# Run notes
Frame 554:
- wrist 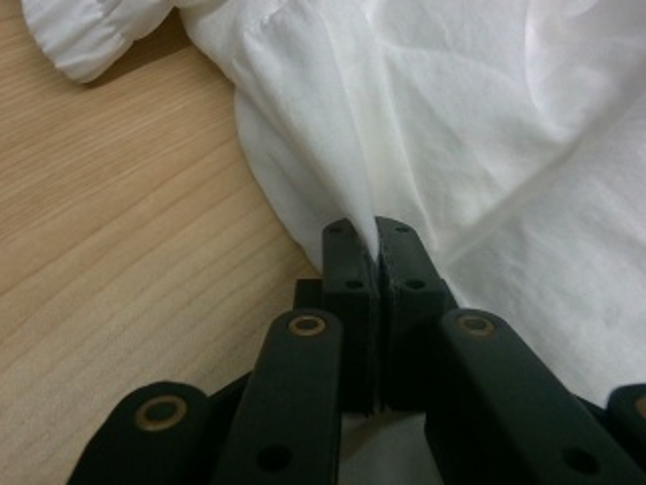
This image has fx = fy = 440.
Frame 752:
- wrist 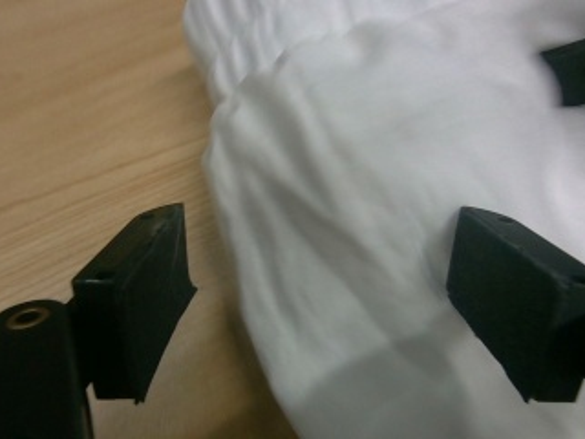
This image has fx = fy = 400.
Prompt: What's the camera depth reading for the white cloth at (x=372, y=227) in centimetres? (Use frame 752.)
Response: 9.8 centimetres or so.

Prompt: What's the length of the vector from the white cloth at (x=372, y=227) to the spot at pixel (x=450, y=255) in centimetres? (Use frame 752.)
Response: 2.0 centimetres

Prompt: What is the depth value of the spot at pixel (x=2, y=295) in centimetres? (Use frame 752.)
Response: Depth: 11.9 centimetres.

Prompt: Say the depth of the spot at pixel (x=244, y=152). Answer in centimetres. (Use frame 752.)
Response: It's 11.3 centimetres away.

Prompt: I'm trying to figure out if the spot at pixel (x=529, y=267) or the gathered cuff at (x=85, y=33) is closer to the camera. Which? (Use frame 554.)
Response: Looks like the spot at pixel (x=529, y=267).

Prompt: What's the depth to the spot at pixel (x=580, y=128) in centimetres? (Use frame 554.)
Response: That's 13.7 centimetres.

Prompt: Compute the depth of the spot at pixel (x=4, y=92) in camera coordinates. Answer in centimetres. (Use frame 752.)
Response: Its depth is about 15.8 centimetres.

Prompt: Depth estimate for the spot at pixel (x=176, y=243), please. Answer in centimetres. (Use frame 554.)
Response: The camera is 11.8 centimetres from the spot at pixel (x=176, y=243).

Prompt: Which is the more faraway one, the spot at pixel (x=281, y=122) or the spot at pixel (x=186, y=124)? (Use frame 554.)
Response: That would be the spot at pixel (x=186, y=124).

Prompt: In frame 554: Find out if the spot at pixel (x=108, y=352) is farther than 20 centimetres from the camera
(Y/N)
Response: N

